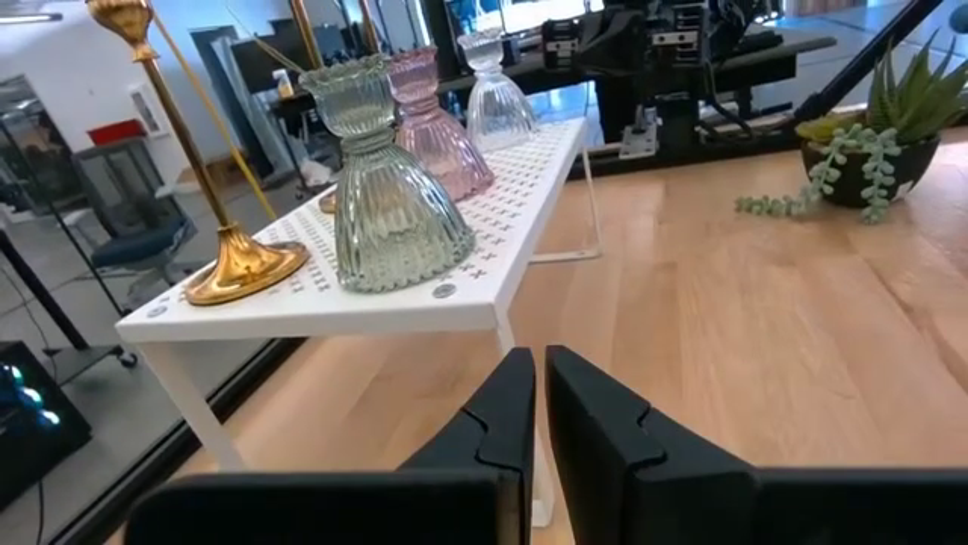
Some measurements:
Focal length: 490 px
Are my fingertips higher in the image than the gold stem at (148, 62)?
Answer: No.
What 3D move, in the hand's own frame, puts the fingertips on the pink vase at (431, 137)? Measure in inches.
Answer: Go 1.8 in to the left, 1.3 in up and 8.6 in forward.
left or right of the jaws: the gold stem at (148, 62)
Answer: Left!
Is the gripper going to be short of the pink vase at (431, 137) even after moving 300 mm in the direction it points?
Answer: No
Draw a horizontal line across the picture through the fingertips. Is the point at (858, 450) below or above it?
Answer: The point at (858, 450) appears below the fingertips in the picture.
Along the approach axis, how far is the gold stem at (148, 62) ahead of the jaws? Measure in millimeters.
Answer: Roughly 146 mm ahead of the tips.
